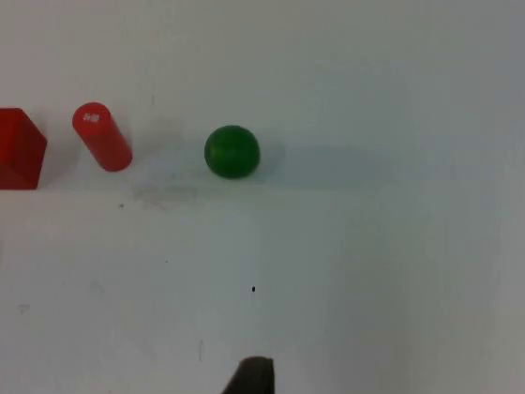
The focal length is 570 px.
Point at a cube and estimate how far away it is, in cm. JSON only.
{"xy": [22, 140], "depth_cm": 44.8}
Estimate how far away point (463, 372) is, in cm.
41.5
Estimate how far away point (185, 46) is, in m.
0.533
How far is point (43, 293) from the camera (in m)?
0.441
